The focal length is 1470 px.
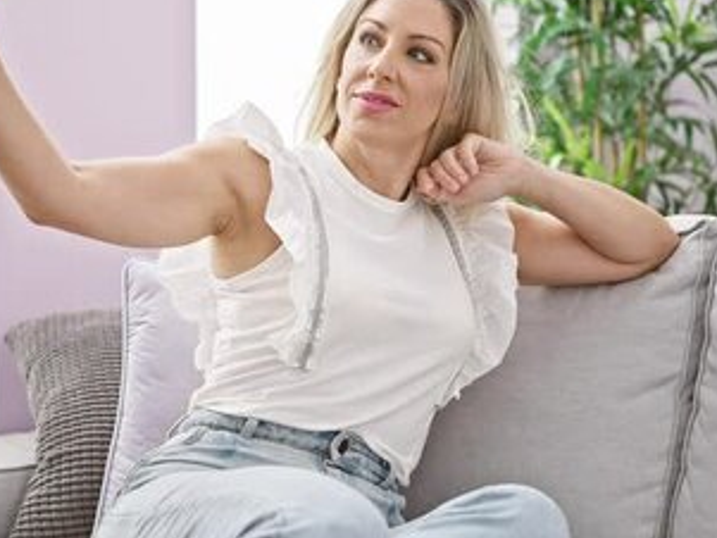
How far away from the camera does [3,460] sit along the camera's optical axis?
201 centimetres

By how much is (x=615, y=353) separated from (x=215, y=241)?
509 mm

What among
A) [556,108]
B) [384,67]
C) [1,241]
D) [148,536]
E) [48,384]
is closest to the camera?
[148,536]

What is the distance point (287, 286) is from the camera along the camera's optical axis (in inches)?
66.3

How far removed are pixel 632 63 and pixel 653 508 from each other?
172cm

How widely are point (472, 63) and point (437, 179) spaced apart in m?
0.18

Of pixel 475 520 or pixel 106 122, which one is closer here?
pixel 475 520

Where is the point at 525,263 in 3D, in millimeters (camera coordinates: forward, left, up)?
(1880, -212, 8)

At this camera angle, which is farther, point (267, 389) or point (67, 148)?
point (67, 148)

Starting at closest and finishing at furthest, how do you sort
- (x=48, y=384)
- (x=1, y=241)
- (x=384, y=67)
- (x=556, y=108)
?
(x=384, y=67), (x=48, y=384), (x=1, y=241), (x=556, y=108)

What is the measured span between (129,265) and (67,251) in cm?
57

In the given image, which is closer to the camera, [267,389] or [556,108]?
[267,389]

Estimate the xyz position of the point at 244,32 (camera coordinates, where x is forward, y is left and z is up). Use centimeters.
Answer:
(335, 26, 54)

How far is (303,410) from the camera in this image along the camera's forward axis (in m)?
1.65

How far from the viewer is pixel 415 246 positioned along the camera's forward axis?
5.90 feet

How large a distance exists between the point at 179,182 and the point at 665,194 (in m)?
1.98

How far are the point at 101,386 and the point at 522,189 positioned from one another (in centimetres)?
67

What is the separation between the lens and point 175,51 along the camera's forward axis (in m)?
2.79

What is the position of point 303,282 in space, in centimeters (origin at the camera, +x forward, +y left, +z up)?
(165, 6, -1)

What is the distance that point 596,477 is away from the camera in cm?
177

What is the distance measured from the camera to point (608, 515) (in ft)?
5.76

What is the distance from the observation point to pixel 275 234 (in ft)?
5.58

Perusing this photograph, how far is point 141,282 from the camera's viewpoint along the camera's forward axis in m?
2.05
